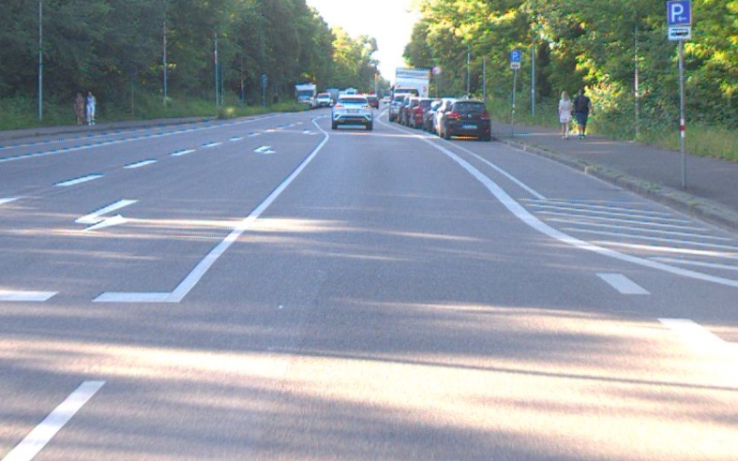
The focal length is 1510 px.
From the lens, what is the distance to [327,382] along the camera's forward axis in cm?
832

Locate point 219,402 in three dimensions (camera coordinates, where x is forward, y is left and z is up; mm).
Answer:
(7715, 745, -815)

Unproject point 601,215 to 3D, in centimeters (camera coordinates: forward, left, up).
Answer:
(2103, -324, 20)

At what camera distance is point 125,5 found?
77784 millimetres

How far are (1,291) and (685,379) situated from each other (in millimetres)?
5722

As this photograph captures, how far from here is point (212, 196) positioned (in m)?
22.8

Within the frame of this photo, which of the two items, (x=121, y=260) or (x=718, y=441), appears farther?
(x=121, y=260)

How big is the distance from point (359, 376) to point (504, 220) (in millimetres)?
11285

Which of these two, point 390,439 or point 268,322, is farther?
point 268,322

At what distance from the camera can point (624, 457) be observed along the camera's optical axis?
6637 millimetres

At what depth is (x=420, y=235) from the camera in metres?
16.9

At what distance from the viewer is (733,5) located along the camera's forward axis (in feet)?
125

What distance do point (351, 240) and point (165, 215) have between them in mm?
3890

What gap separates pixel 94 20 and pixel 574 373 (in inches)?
2836

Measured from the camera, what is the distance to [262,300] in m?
11.4

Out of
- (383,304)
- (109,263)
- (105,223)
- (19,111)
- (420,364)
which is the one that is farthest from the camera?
(19,111)

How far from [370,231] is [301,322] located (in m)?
6.82

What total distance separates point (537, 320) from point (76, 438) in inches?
176

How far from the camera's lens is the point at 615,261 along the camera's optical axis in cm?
1493

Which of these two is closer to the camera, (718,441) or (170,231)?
(718,441)

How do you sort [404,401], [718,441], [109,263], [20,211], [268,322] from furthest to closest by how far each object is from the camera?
[20,211], [109,263], [268,322], [404,401], [718,441]

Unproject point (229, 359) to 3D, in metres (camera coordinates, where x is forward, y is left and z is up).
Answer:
(8.96, 0.81, -0.71)

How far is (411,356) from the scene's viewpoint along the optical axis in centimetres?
908
